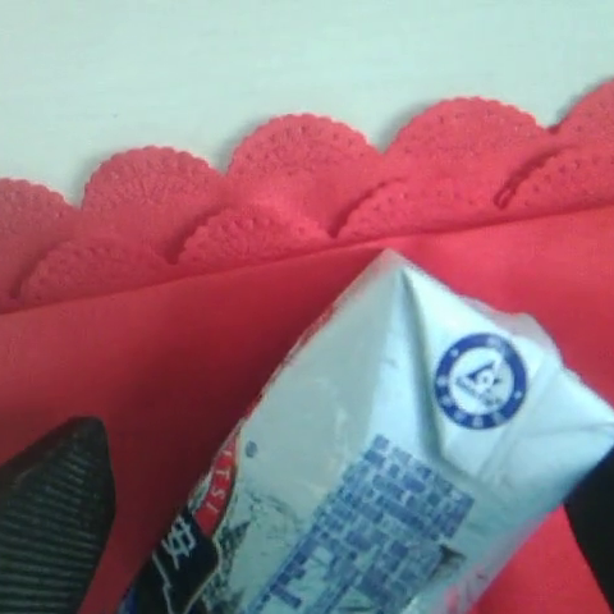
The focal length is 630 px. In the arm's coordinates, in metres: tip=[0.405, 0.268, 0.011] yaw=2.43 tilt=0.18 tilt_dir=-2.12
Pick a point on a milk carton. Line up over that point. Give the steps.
Milk carton: pixel (397, 473)
Spot straight below the gripper: (336, 458)
Error right in the image ≈ 0.009 m
Error up in the image ≈ 0.009 m (measured parallel to the ground, though from here the point appears below the landing spot)
Image right, in the arm's axes = (cos(yaw), sin(yaw)) = (cos(2.43), sin(2.43)) = (-0.757, 0.653)
Image up, in the arm's axes = (-sin(yaw), cos(yaw)) = (-0.653, -0.757)
Move = error right * image right + error up * image up = 0.009 * (-0.757, 0.653) + 0.009 * (-0.653, -0.757) = (-0.013, -0.001) m
New position = tip + move = (0.405, 0.268) + (-0.013, -0.001) = (0.392, 0.267) m
Distance to move = sqrt((-0.013)^2 + (-0.001)^2) = 0.013 m
Lined up before the move (within 0.02 m)? 0.013 < 0.02, so yes
